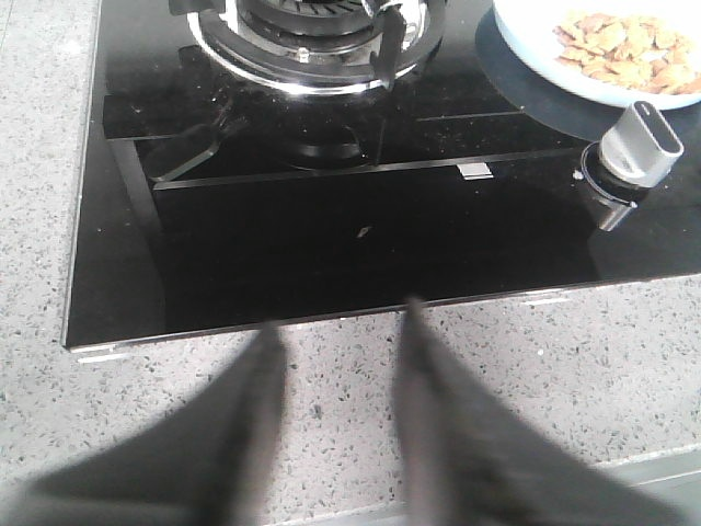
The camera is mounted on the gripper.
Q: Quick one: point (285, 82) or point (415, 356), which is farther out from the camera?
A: point (285, 82)
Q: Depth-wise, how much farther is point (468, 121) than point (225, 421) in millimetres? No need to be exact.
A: 264
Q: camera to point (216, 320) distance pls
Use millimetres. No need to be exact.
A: 254
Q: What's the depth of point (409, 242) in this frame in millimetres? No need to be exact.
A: 289
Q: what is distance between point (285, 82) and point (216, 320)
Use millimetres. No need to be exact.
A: 163
